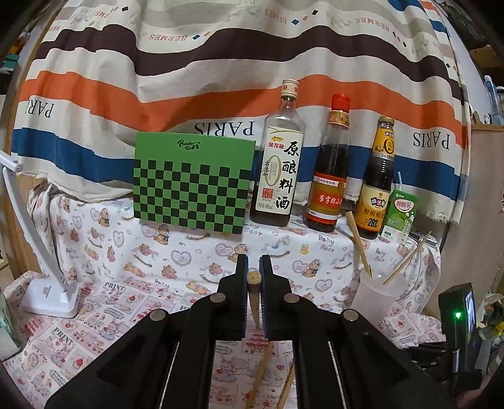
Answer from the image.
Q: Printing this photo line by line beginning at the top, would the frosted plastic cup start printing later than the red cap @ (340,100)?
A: Yes
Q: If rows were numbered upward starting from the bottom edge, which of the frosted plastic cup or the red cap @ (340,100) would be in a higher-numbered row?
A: The red cap
